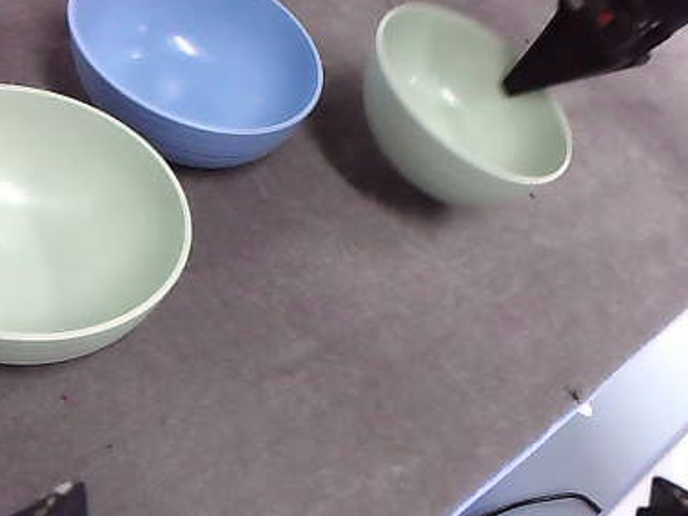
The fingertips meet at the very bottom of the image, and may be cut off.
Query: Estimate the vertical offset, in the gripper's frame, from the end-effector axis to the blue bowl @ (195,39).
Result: Move 0.069 m up.
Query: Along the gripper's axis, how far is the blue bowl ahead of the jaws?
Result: Still 0.420 m.
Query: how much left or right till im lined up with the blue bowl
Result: 0.105 m left, approximately.
